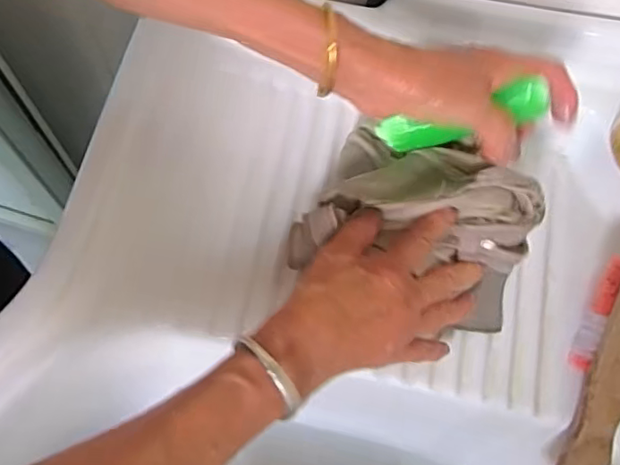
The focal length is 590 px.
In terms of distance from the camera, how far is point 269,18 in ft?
1.09

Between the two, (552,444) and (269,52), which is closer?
(269,52)

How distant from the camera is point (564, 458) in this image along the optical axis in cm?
45.6

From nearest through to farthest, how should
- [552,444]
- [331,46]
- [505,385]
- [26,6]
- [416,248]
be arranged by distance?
[331,46]
[416,248]
[505,385]
[552,444]
[26,6]

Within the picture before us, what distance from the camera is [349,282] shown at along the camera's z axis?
1.218ft

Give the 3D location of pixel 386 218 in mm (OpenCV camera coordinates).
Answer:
(54, -11, 428)

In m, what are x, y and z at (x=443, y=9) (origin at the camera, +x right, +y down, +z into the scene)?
(0.111, -0.188, 0.486)

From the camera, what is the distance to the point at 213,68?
0.48 meters

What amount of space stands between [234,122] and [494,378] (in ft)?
0.94

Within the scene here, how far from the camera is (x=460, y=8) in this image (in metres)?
0.49

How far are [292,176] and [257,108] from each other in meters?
0.07

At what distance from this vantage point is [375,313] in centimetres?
37.4

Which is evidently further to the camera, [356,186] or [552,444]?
[552,444]

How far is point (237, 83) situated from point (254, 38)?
14.3cm

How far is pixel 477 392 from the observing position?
460mm

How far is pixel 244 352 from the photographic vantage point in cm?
33.7

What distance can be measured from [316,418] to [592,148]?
1.155 feet

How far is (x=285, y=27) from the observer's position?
33.6 centimetres

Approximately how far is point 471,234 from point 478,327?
86 mm

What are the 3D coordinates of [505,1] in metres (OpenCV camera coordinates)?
(0.164, -0.196, 0.489)

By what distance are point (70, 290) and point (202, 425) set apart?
160mm

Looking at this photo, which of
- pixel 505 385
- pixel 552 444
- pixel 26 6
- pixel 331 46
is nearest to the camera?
pixel 331 46

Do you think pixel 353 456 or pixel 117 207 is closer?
pixel 117 207
